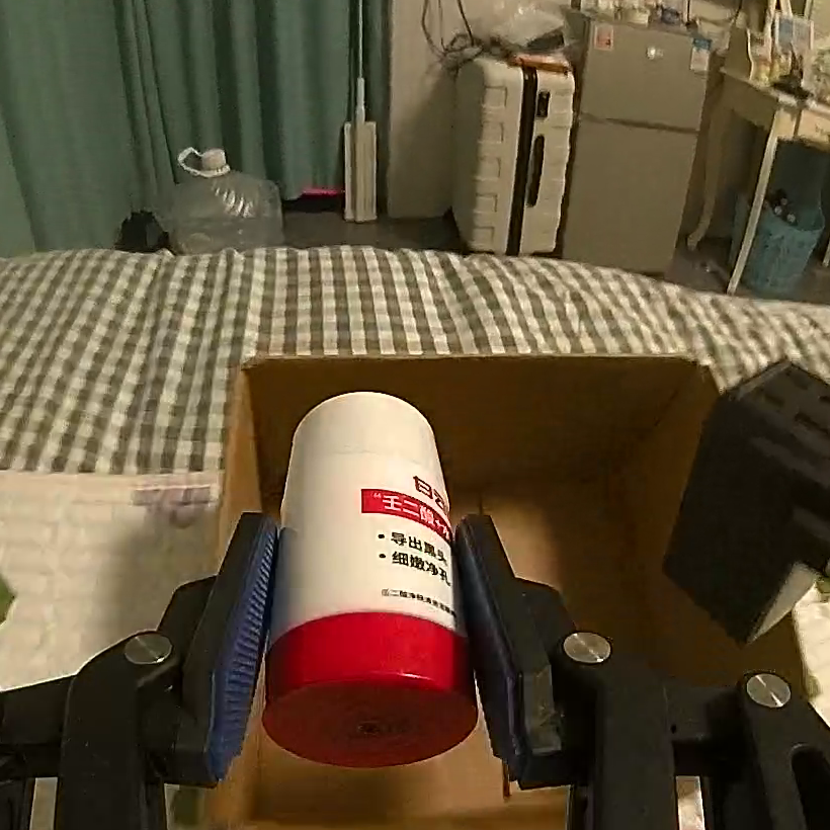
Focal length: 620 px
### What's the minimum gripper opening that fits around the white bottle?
30 millimeters

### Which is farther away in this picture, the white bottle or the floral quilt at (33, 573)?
the floral quilt

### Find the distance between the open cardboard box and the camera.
293 millimeters

